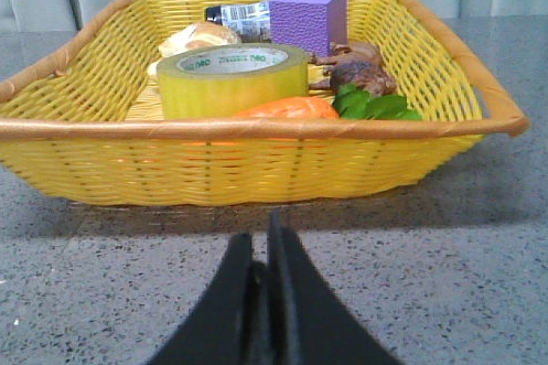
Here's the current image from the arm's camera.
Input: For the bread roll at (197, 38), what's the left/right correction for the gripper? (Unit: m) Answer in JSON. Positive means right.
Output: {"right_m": -0.056}
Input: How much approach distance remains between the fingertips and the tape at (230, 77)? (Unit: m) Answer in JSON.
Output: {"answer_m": 0.237}
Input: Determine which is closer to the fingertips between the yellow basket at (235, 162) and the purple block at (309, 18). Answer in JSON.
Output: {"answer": "yellow basket"}
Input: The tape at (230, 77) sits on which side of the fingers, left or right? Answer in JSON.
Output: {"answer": "left"}
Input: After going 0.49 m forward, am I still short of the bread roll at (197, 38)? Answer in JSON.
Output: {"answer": false}
